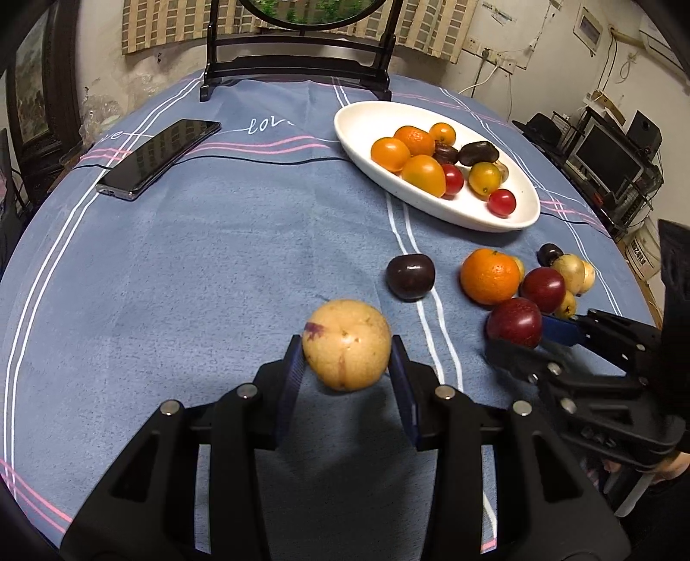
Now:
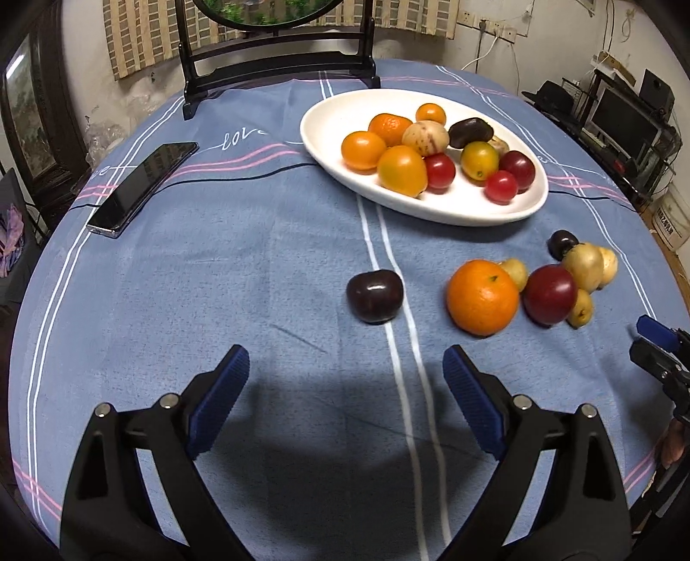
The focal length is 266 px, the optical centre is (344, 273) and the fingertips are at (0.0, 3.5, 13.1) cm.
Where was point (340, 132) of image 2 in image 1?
[367, 136]
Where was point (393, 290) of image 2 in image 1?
[428, 271]
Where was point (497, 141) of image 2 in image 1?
[499, 164]
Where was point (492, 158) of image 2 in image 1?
[497, 178]
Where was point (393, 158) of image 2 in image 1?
[418, 165]
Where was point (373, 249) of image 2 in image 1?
[401, 240]
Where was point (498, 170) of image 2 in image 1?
[501, 188]
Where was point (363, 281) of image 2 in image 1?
[404, 261]
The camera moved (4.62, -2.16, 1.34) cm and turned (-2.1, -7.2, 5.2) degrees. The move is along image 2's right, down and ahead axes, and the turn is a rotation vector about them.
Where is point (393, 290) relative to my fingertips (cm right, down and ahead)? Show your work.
Same point in image 1: (428, 271)
Lens distortion: small
With the camera's turn undone = (428, 271) rotated by (2.1, 7.2, -5.2) degrees = (466, 251)
Shift in x = 466 − 393 = 73 px
Pixels from centre = 466 − 344 = 122 px
Depth = (focal length × move right − pixels from centre × move ahead) / shift = (266 × 4.62 − 122 × 1.34) / 73 = (1228.92 − 163.48) / 73 = 1065.44 / 73 = 14.6 cm
Right of the camera = (x − centre x) × depth / focal length = (393 − 344) × 14.6 / 266 = 2.7 cm
Down from the camera = (y − centre y) × depth / focal length = (290 − 273) × 14.6 / 266 = 0.9 cm
From the fingertips = (right, down, depth) − fingertips = (2.7, 0.9, 14.6) − (0.0, 3.5, 13.1) = (2.7, -2.6, 1.5) cm
If I closed now, would that point be between the fingertips? no
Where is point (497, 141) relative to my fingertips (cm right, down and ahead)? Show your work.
Same point in image 1: (499, 164)
Lens distortion: too large to triangulate
Depth ≈ 22.4 cm
Right of the camera ≈ 16.3 cm
Down from the camera ≈ -14.2 cm
From the fingertips = (right, down, depth) − fingertips = (16.3, -14.2, 22.4) − (0.0, 3.5, 13.1) = (16.3, -17.7, 9.3) cm
If I closed now, would that point be between the fingertips? no
